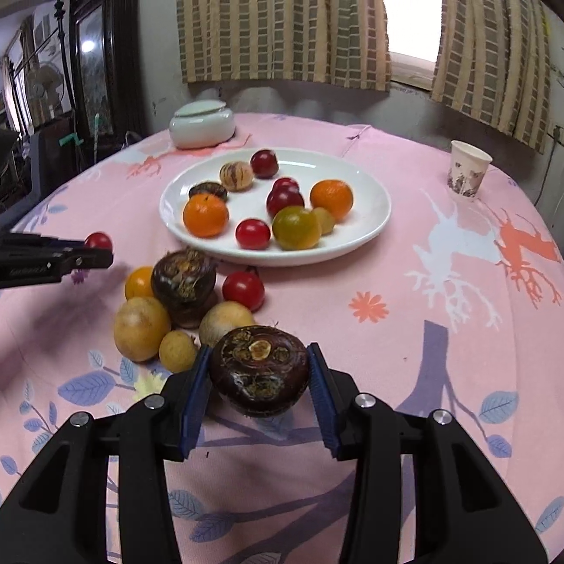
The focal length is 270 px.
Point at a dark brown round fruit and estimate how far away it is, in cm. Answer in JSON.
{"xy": [258, 376], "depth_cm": 9.9}
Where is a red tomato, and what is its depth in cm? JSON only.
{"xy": [243, 289], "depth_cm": 19.4}
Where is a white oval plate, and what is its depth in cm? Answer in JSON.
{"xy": [368, 191], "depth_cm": 29.1}
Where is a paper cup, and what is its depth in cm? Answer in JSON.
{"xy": [467, 171], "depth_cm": 28.1}
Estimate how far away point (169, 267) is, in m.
0.17
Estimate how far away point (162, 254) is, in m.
0.26
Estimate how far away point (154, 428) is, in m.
0.06
